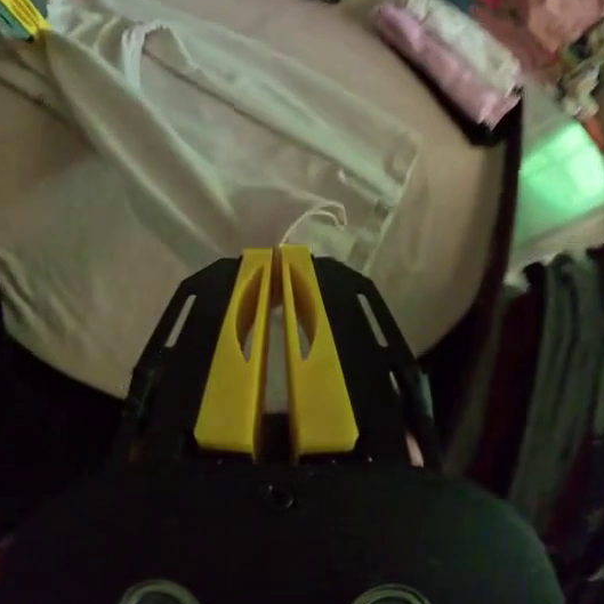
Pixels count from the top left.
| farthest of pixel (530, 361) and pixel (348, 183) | Pixel (348, 183) |
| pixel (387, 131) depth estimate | 0.38 m |
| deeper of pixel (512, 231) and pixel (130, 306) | Pixel (512, 231) |
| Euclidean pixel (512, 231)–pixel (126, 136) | 0.49 m |
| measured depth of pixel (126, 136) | 0.28 m |
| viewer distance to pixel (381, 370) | 0.08 m |
